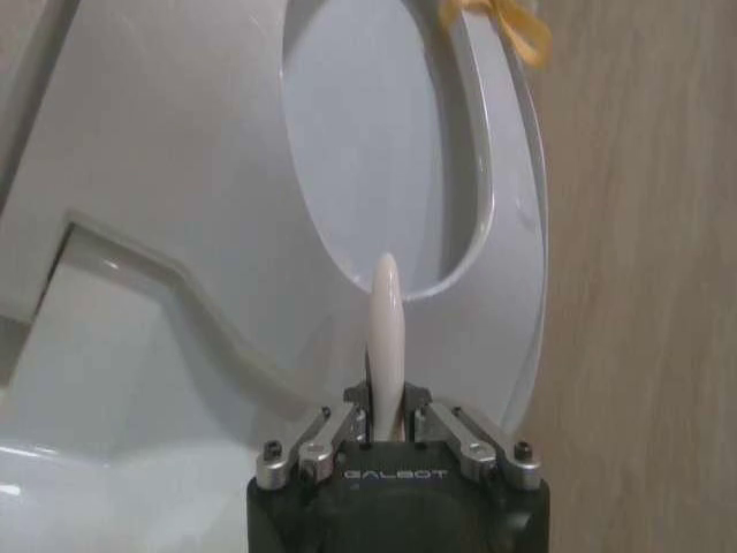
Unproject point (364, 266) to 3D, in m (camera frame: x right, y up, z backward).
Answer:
(-0.007, 0.009, -0.331)

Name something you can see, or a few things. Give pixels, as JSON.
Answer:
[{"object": "handle", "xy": [387, 334]}]

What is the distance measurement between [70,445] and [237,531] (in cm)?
9.8

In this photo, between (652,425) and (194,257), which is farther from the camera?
(652,425)

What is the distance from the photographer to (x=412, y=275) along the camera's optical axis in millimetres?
356

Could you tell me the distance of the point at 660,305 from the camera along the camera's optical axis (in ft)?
1.774

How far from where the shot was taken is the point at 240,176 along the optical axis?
0.221 m

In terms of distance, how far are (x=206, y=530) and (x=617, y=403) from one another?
56.4 cm

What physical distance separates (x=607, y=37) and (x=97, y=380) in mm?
959

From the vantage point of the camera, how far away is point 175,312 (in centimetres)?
22.7

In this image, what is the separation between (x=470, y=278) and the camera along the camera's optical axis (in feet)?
1.082

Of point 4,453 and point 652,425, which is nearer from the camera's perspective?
point 4,453

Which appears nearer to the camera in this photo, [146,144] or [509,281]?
[146,144]

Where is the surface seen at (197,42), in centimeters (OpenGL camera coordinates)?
(-9.7, 9.9, -20.6)

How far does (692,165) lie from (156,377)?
734mm

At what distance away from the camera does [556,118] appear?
0.812 m

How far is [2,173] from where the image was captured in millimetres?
183

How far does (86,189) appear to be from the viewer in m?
0.194
